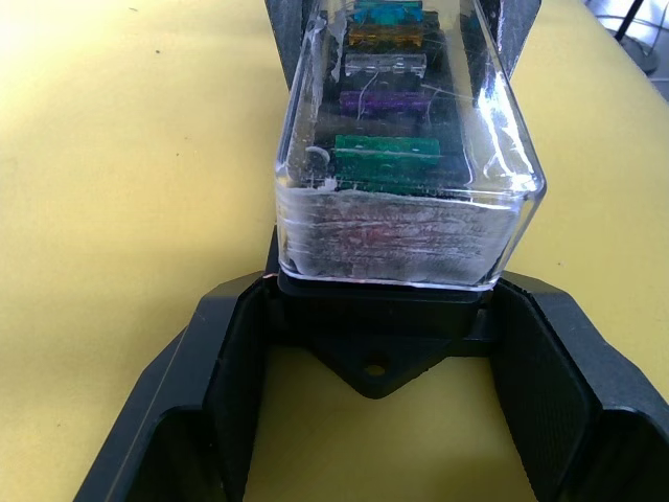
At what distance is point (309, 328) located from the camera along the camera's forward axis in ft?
0.27

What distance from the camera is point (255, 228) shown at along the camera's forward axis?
0.371 feet

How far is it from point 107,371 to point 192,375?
3.9 cm

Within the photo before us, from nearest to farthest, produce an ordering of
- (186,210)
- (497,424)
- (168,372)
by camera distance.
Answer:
(168,372) → (497,424) → (186,210)

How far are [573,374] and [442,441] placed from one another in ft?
0.11

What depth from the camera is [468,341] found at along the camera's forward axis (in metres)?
0.08

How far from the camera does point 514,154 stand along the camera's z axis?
0.225ft

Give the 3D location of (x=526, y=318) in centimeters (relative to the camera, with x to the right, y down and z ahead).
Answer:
(3.4, 1.3, 7.4)

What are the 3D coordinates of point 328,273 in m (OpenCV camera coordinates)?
(-0.001, 0.005, 0.074)

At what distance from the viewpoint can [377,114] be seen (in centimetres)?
7.6

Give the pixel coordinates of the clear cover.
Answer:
(409, 104)

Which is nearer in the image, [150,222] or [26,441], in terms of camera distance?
[26,441]

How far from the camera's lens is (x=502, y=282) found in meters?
0.08

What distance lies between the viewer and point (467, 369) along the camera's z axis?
9.1 centimetres

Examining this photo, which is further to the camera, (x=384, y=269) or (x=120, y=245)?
(x=120, y=245)

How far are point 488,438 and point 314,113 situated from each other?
0.07 m

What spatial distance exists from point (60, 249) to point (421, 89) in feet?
0.33

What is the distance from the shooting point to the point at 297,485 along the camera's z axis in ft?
0.25
